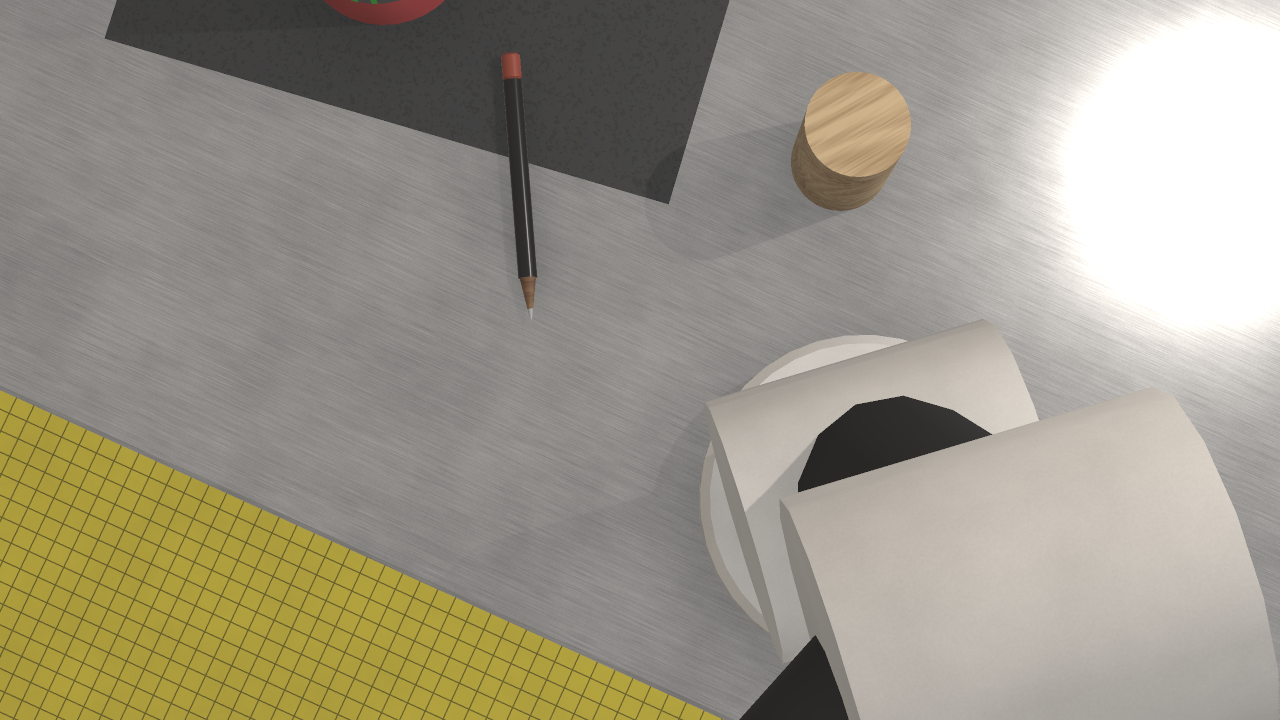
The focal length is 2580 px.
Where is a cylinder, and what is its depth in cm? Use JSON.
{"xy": [850, 140], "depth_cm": 104.3}
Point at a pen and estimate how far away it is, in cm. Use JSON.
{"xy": [519, 176], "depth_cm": 112.2}
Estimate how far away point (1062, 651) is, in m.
0.698
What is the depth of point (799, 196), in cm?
113.0
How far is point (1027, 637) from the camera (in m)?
0.699
